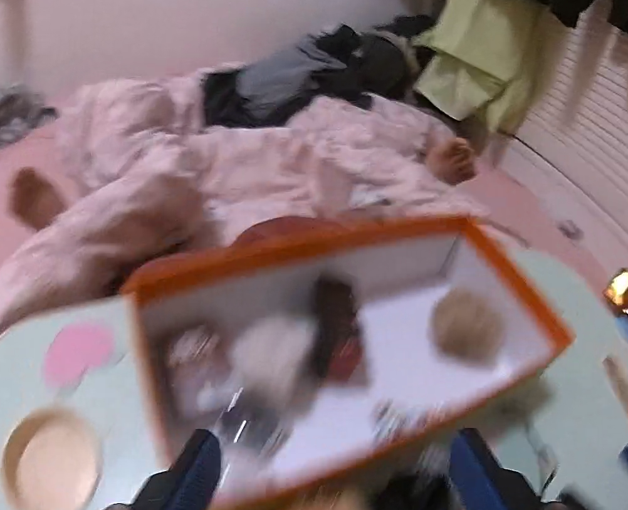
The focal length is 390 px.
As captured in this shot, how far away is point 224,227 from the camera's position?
589 millimetres

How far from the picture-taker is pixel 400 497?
14.9 cm

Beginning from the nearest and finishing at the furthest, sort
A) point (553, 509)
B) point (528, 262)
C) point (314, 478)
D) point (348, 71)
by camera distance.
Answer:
point (553, 509), point (314, 478), point (528, 262), point (348, 71)

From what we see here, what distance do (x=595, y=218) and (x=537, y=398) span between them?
0.754 metres

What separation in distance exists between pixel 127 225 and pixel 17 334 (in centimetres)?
15.3

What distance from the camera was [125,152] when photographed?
1.535 feet

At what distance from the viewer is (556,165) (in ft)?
2.803

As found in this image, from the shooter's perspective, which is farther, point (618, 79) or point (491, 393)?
point (618, 79)

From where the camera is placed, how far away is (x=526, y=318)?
0.769 feet

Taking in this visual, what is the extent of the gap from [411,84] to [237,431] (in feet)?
3.838

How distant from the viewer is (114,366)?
0.228 m

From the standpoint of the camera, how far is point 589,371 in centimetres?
26.0

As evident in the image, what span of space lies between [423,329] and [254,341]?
131mm

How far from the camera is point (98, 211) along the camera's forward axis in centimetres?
33.1

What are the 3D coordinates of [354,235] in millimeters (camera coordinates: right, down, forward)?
(25, -13, 244)

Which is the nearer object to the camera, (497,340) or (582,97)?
(497,340)

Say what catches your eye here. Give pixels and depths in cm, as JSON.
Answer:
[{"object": "pink duvet", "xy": [148, 208], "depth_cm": 37.2}]

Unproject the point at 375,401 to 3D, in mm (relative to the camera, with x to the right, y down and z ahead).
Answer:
(38, 90, 224)
